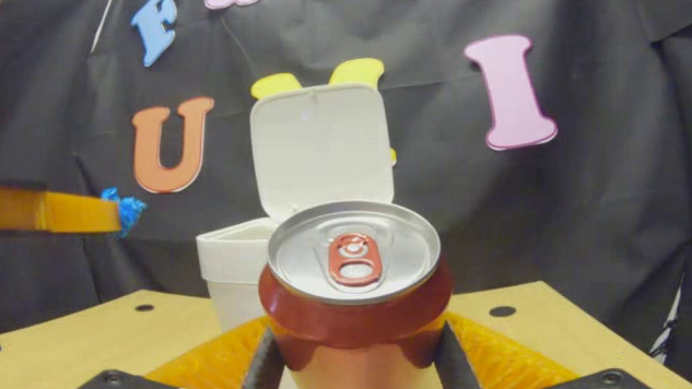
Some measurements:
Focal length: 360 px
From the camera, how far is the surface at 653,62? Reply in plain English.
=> The surface at 653,62 is at a depth of 523 mm.
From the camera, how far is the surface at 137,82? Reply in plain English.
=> The surface at 137,82 is at a depth of 957 mm.
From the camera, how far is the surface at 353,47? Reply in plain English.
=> The surface at 353,47 is at a depth of 784 mm.
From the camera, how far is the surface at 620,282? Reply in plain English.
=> The surface at 620,282 is at a depth of 612 mm.
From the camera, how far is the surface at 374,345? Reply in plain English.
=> The surface at 374,345 is at a depth of 92 mm.
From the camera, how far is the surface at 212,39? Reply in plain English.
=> The surface at 212,39 is at a depth of 890 mm.
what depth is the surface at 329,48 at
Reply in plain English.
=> The surface at 329,48 sits 800 mm from the camera.
